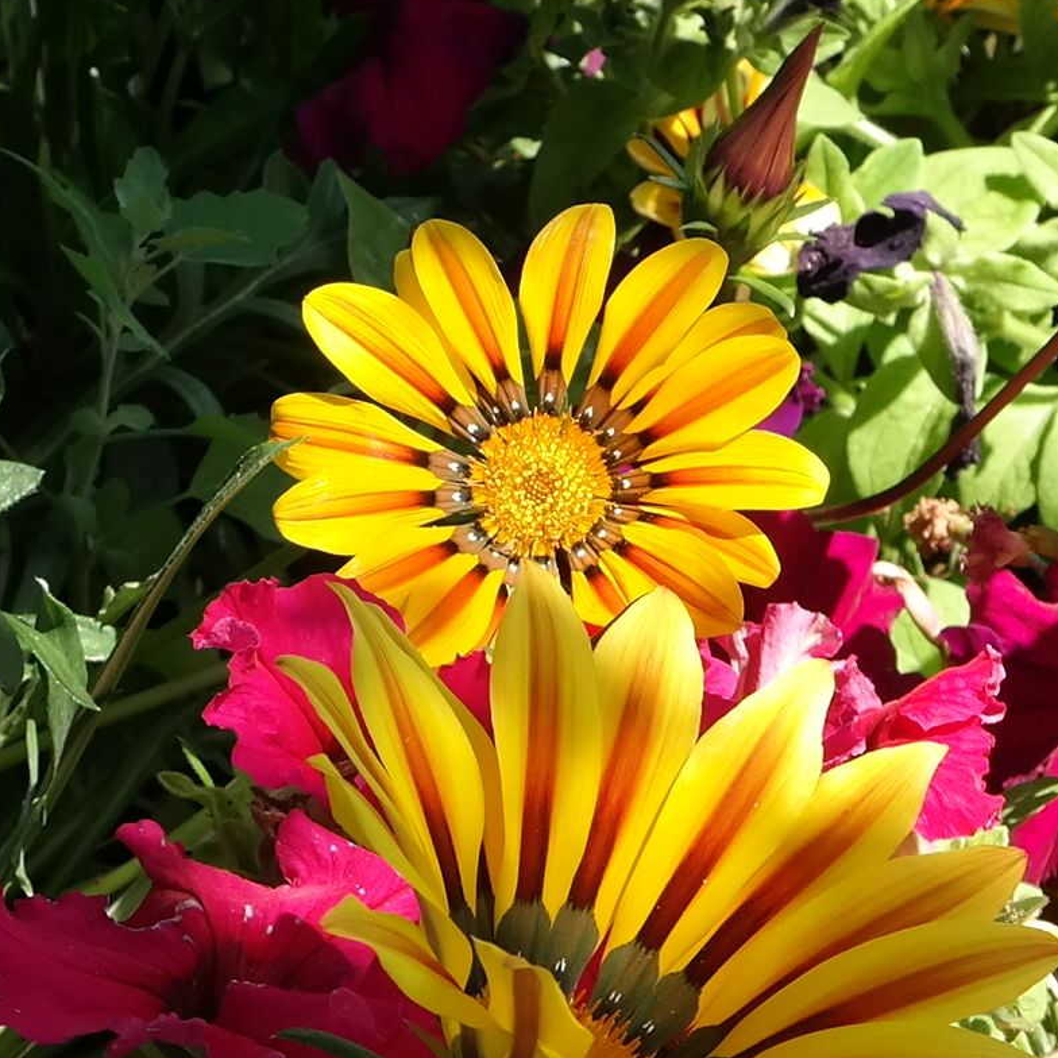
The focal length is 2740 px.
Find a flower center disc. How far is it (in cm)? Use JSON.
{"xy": [540, 486], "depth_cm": 37.7}
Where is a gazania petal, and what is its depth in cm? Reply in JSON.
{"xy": [541, 742], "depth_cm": 26.9}
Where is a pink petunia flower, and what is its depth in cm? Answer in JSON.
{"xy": [871, 717], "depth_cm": 31.2}
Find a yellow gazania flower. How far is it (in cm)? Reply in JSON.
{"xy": [679, 914], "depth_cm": 28.1}
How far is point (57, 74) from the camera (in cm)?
45.3
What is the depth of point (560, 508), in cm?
37.4
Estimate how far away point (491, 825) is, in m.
0.27
